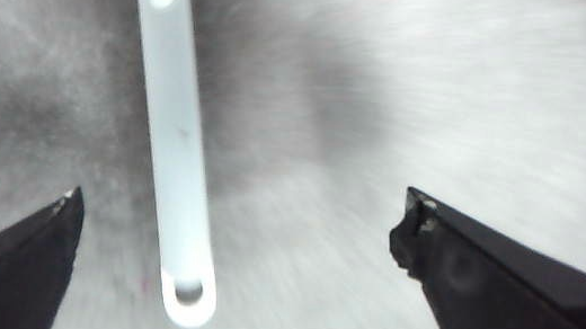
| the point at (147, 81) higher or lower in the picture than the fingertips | Higher. |
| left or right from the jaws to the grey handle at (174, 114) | Left. |
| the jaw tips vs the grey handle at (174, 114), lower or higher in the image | Lower. |
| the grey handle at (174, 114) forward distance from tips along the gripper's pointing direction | 6.1 centimetres. |
